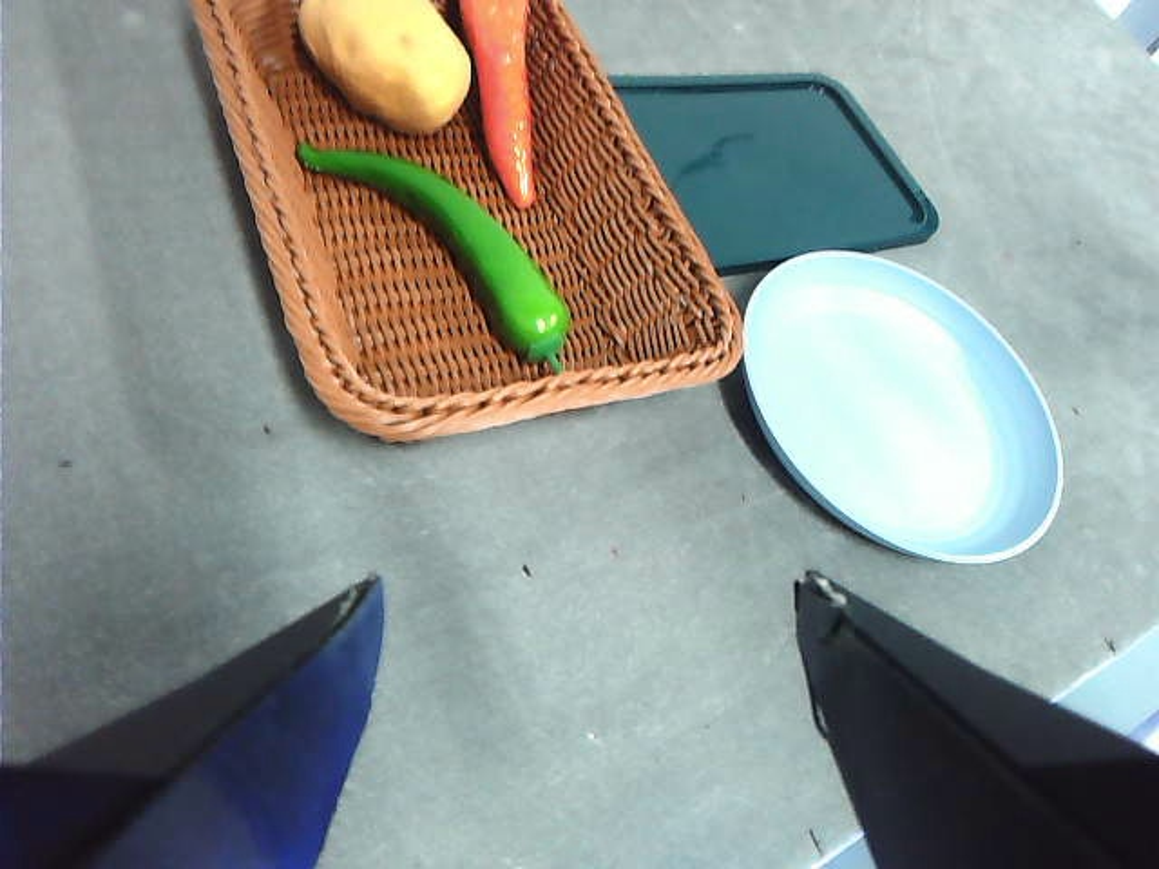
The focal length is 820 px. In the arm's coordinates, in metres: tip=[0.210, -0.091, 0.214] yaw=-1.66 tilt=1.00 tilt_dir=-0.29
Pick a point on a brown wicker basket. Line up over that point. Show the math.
Brown wicker basket: at (680, 337)
Going straight down, the gripper lands at: (424, 848)
Offset right in the image ≈ 0.090 m
Offset up in the image ≈ 0.213 m
Image right, in the arm's axes = (cos(yaw), sin(yaw)) = (cos(-1.66), sin(-1.66)) = (-0.089, -0.996)
Image up, in the arm's axes = (-sin(yaw), cos(yaw)) = (0.996, -0.089)
Move = offset right * image right + offset up * image up = 0.090 * (-0.089, -0.996) + 0.213 * (0.996, -0.089) = (0.204, -0.109) m
Target = tip + move = (0.210, -0.091) + (0.204, -0.109) = (0.414, -0.200) m
Distance to move = sqrt(0.204^2 + (-0.109)^2) = 0.231 m
Lined up already (within 0.02 m)? 0.231 >= 0.02, so no
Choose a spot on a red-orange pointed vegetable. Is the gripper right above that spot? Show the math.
Red-orange pointed vegetable: at (504, 89)
Going straight down, the gripper lands at: (424, 848)
Offset right in the image ≈ -0.004 m
Offset up in the image ≈ 0.344 m
Image right, in the arm's axes = (cos(yaw), sin(yaw)) = (cos(-1.66), sin(-1.66)) = (-0.089, -0.996)
Image up, in the arm's axes = (-sin(yaw), cos(yaw)) = (0.996, -0.089)
Move = offset right * image right + offset up * image up = -0.004 * (-0.089, -0.996) + 0.344 * (0.996, -0.089) = (0.343, -0.027) m
Target = tip + move = (0.210, -0.091) + (0.343, -0.027) = (0.553, -0.118) m
Distance to move = sqrt(0.343^2 + (-0.027)^2) = 0.344 m
Lined up (within 0.02 m)? 0.344 >= 0.02, so no
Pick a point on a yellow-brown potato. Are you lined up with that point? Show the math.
Yellow-brown potato: at (383, 58)
Going straight down, the gripper lands at: (424, 848)
Offset right in the image ≈ -0.063 m
Offset up in the image ≈ 0.326 m
Image right, in the arm's axes = (cos(yaw), sin(yaw)) = (cos(-1.66), sin(-1.66)) = (-0.089, -0.996)
Image up, in the arm's axes = (-sin(yaw), cos(yaw)) = (0.996, -0.089)
Move = offset right * image right + offset up * image up = -0.063 * (-0.089, -0.996) + 0.326 * (0.996, -0.089) = (0.330, 0.034) m
Target = tip + move = (0.210, -0.091) + (0.330, 0.034) = (0.540, -0.057) m
Distance to move = sqrt(0.330^2 + 0.034^2) = 0.332 m
Lined up (within 0.02 m)? 0.332 >= 0.02, so no
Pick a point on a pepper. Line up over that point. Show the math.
Pepper: at (451, 234)
Going straight down, the gripper lands at: (424, 848)
Offset right in the image ≈ -0.020 m (measured in the arm's xy plane; from this camera angle, the point appears right of the landing spot)
Offset up in the image ≈ 0.252 m
Image right, in the arm's axes = (cos(yaw), sin(yaw)) = (cos(-1.66), sin(-1.66)) = (-0.089, -0.996)
Image up, in the arm's axes = (-sin(yaw), cos(yaw)) = (0.996, -0.089)
Move = offset right * image right + offset up * image up = -0.020 * (-0.089, -0.996) + 0.252 * (0.996, -0.089) = (0.253, -0.003) m
Target = tip + move = (0.210, -0.091) + (0.253, -0.003) = (0.463, -0.094) m
Distance to move = sqrt(0.253^2 + (-0.003)^2) = 0.253 m
Lined up already (within 0.02 m)? 0.253 >= 0.02, so no
